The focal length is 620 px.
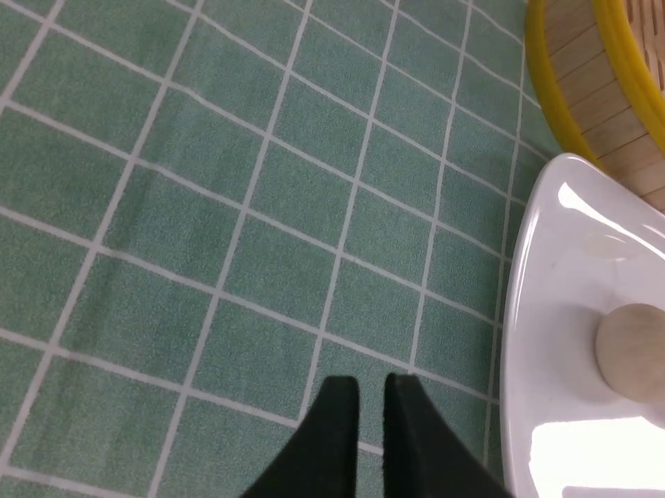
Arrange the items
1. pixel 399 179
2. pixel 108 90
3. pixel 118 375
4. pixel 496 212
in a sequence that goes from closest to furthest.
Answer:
1. pixel 118 375
2. pixel 108 90
3. pixel 399 179
4. pixel 496 212

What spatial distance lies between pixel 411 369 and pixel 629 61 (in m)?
0.213

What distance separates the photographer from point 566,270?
1.164 ft

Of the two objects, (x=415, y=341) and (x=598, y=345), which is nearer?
(x=415, y=341)

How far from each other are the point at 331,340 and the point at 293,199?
65 mm

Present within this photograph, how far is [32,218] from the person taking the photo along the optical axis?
0.223 metres

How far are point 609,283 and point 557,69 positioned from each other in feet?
0.440

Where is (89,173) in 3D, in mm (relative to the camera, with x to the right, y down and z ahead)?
(-91, -28, 238)

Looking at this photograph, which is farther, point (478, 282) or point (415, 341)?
point (478, 282)

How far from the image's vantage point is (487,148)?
14.19 inches

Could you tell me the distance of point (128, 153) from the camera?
24.9cm

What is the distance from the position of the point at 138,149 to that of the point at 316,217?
0.081 metres

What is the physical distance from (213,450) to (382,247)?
0.122 m

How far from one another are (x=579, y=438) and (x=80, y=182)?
267mm

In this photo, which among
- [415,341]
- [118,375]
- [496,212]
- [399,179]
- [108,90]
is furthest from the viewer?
[496,212]

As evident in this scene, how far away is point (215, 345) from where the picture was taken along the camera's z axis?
242mm

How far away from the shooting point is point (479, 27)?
39.2 centimetres

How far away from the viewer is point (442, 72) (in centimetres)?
36.1

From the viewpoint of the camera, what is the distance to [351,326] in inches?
10.87

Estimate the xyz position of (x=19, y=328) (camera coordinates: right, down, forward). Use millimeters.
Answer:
(-103, 26, 210)

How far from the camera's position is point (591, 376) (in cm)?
33.9

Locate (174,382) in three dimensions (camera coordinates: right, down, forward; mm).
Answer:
(-58, 49, 230)

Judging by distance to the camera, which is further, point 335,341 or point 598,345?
point 598,345
